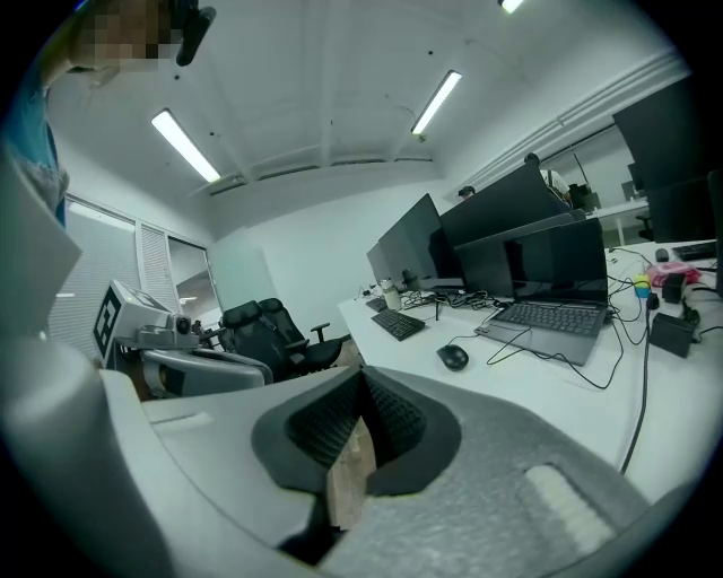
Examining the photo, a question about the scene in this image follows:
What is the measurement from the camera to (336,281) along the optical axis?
9.289 feet

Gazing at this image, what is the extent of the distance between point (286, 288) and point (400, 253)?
90.76 inches

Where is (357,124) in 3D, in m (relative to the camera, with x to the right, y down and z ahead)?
(-0.080, -2.678, 2.274)

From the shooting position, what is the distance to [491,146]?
200.3 cm

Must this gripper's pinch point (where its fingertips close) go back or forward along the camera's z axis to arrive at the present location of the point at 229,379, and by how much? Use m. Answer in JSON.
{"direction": "back", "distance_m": 0.019}

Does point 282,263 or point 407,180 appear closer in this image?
point 282,263

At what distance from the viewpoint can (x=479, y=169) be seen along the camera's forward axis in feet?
7.726

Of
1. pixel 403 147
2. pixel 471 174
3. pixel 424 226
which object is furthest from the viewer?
pixel 403 147

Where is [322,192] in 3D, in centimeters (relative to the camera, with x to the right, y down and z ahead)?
(-74.3, -169.3, 293.4)

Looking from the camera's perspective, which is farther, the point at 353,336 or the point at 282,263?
the point at 282,263

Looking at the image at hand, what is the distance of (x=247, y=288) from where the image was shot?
245.4 centimetres

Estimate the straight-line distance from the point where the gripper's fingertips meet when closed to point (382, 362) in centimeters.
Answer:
44.8

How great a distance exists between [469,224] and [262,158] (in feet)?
10.751

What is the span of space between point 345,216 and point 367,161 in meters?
1.434

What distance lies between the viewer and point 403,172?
330.6 cm

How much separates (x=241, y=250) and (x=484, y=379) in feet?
10.612

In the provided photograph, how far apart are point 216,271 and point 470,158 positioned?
16.489 ft

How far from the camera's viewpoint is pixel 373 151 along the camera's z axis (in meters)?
3.120

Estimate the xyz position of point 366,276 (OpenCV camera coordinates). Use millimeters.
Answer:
(74, -121, 2946)

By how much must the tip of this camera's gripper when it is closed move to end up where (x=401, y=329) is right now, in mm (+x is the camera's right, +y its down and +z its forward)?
(166, 134, 561)

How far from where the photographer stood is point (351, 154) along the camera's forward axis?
303.9 centimetres

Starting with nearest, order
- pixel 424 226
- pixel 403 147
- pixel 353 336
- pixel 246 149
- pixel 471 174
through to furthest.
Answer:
pixel 424 226 < pixel 353 336 < pixel 246 149 < pixel 471 174 < pixel 403 147

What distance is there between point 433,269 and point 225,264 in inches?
121.83

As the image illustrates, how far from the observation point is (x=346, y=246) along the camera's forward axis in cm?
291.9

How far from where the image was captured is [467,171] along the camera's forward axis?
9.011ft

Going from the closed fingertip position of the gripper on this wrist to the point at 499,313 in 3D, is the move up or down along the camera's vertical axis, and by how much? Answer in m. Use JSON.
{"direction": "down", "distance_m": 0.044}

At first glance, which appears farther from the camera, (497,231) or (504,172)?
(504,172)
